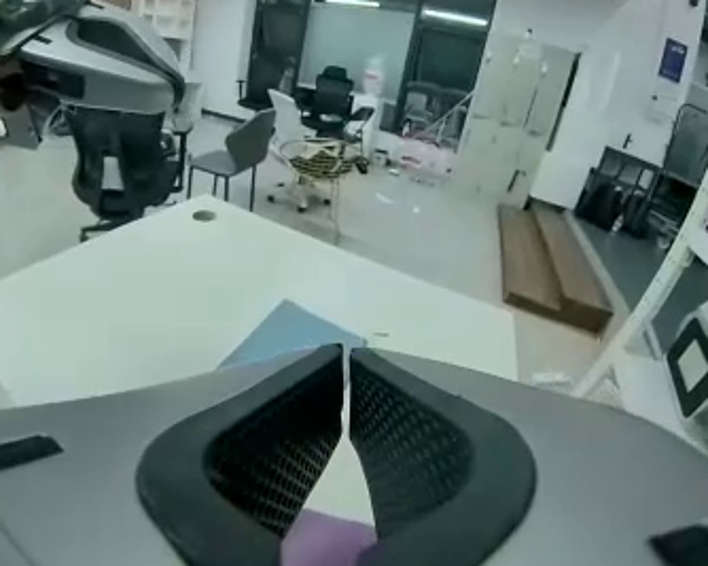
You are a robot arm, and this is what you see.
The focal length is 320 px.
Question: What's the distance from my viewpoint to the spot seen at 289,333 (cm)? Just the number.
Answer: 48

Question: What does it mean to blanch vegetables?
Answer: Boil them briefly, then cool them in ice water

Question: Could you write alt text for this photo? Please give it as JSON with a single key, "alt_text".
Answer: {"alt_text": "View past a grey and black gripper over a white table, with office chairs and wooden steps in a bright room behind."}

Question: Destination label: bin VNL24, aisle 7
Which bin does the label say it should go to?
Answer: VNL24

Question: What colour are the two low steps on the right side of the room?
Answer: Brown

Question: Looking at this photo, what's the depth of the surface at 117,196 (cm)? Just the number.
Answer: 125

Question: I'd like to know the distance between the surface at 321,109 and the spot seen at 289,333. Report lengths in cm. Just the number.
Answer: 395

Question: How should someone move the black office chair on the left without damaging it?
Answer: Hold it by the backrest and roll it gently on its base.

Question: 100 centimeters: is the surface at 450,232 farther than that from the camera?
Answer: yes

